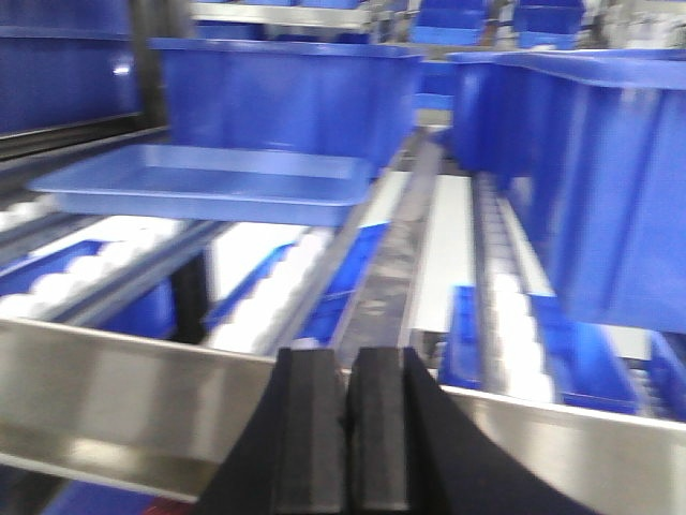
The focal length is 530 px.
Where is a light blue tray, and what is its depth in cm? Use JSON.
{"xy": [205, 182], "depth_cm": 64.9}
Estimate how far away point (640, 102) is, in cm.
30.4
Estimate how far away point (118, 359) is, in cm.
27.5
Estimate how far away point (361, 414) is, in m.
0.091
